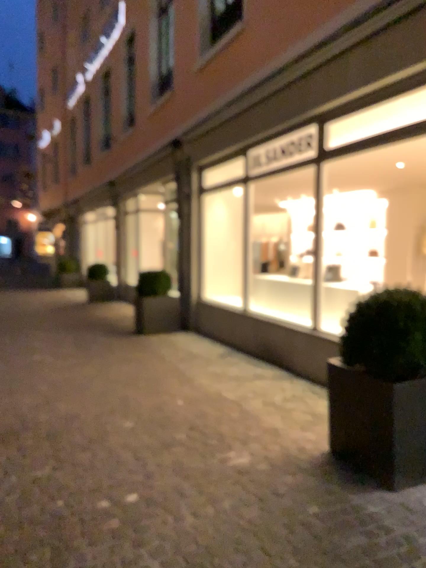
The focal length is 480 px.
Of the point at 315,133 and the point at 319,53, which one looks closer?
the point at 319,53

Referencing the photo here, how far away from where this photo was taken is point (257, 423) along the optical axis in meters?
3.56

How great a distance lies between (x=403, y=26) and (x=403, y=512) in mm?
3131

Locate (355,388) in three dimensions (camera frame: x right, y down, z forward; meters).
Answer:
(0.82, 0.64, 2.78)

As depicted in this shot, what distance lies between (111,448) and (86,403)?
1.02m

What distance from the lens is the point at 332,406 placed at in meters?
2.83

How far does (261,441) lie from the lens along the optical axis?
10.6ft

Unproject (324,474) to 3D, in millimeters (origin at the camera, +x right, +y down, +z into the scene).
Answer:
(632, 1113, 2729)

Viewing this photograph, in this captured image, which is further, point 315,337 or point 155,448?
point 315,337

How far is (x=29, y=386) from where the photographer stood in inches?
188

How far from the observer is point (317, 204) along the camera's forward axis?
4.65m

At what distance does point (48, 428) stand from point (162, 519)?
5.39 feet

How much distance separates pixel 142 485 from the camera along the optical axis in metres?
2.69

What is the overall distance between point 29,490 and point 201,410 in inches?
60.1

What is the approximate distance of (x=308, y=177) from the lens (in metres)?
4.78

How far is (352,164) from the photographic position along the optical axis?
4.38 m

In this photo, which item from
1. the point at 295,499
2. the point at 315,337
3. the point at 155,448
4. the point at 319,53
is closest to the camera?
the point at 295,499

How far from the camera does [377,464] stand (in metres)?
2.69

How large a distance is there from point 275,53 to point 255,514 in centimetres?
426

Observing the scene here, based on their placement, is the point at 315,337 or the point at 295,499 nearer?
the point at 295,499

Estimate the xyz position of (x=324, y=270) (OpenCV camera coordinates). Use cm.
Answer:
(110, -7, 475)

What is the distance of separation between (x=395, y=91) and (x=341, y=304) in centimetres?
201

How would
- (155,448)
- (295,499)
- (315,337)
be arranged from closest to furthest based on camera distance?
1. (295,499)
2. (155,448)
3. (315,337)
